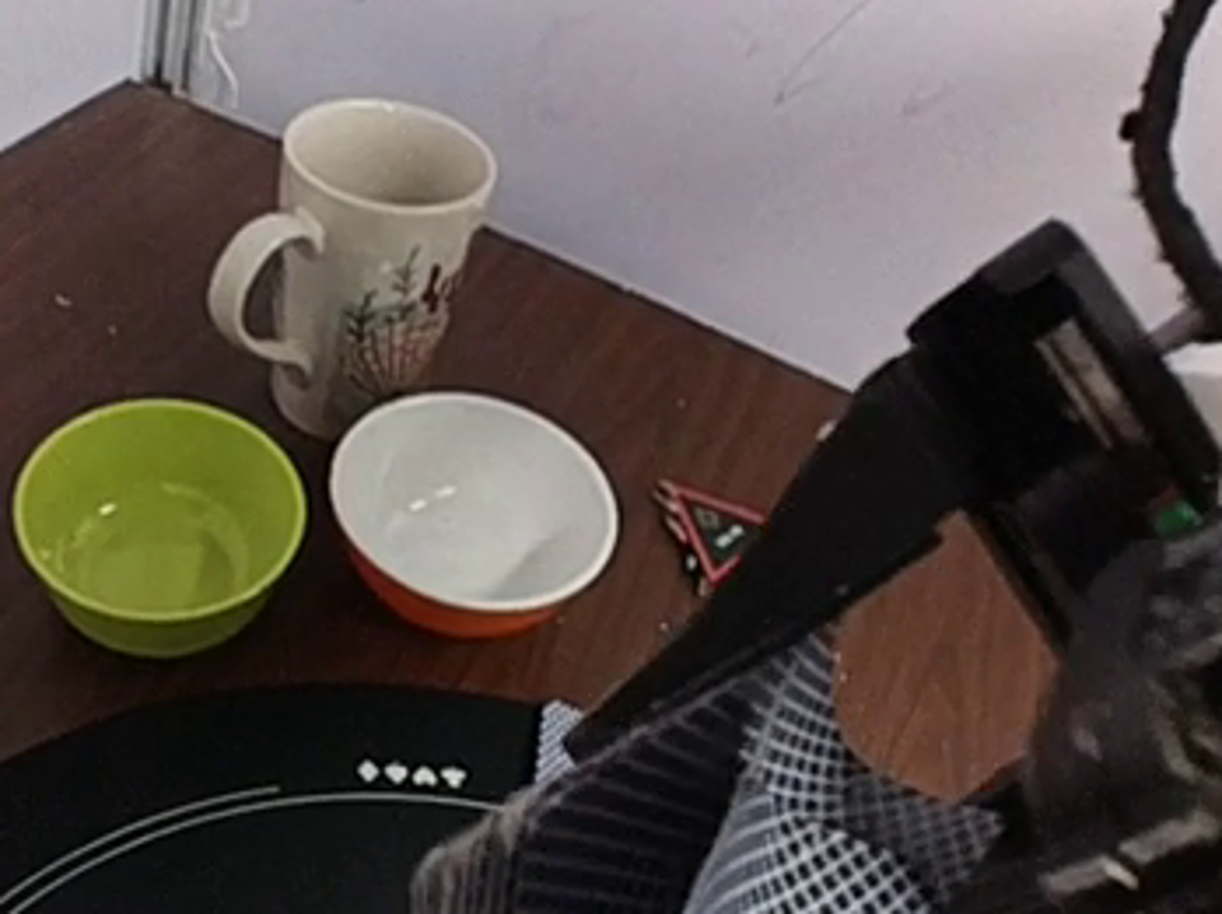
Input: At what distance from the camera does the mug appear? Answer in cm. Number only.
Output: 45.4
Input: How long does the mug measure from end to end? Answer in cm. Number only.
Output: 15.2
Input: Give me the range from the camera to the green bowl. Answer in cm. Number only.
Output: 46.1
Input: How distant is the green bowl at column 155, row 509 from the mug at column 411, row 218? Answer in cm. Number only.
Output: 15.9
